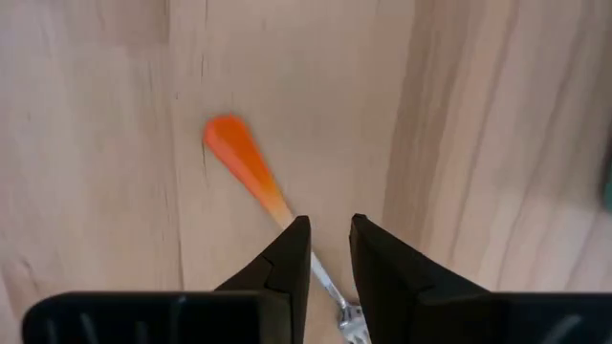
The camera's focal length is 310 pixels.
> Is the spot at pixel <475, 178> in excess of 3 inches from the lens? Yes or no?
yes
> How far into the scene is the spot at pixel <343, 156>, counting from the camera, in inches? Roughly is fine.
7
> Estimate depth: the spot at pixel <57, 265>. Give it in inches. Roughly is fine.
7
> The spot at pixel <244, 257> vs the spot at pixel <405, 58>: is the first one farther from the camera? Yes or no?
yes
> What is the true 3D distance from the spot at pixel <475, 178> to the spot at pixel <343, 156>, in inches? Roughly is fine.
3
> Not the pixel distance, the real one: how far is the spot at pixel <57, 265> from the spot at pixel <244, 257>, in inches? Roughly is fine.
4
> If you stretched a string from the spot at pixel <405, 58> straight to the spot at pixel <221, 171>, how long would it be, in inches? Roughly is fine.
4
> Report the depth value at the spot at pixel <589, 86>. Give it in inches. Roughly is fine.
7
